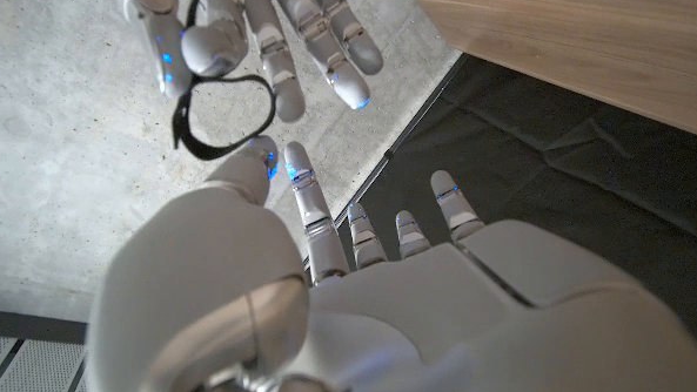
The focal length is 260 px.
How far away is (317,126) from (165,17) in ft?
2.35

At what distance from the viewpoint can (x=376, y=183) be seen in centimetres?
87.1

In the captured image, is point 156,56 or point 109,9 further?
point 109,9

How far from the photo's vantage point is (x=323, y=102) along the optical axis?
30.19 inches

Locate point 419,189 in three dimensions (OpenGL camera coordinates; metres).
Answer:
(0.189, 0.015, -0.725)

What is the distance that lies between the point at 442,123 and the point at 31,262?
1.34 m

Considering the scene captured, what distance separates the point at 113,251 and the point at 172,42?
1.07 metres

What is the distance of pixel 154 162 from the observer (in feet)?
2.38

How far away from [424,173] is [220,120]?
583 mm

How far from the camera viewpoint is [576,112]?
1.692 feet

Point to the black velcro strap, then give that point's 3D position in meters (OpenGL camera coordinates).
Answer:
(216,107), at (-0.360, 0.222, -0.696)

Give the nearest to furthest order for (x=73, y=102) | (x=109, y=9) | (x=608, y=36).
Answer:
1. (x=608, y=36)
2. (x=109, y=9)
3. (x=73, y=102)

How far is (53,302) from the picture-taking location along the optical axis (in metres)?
0.88

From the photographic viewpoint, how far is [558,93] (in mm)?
552

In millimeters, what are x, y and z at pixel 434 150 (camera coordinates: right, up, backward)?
(233, 113, -735)

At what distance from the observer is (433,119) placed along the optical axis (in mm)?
784

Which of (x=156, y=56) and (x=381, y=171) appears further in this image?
(x=381, y=171)

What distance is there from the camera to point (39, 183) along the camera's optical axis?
2.203ft
